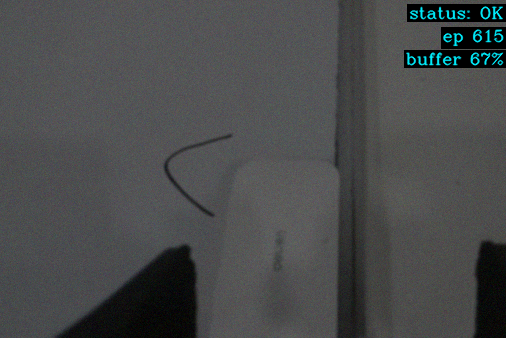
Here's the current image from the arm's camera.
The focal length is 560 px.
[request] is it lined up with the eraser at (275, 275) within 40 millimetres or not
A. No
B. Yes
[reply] A
